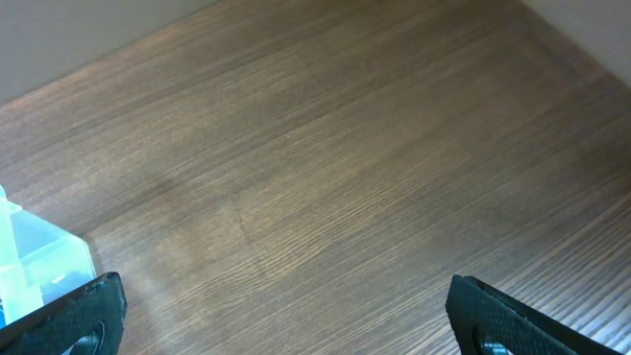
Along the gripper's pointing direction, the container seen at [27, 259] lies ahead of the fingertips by 13.1 cm.
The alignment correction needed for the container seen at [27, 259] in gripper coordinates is 20.5 cm to the left and 10.1 cm down.
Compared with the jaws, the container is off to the left.
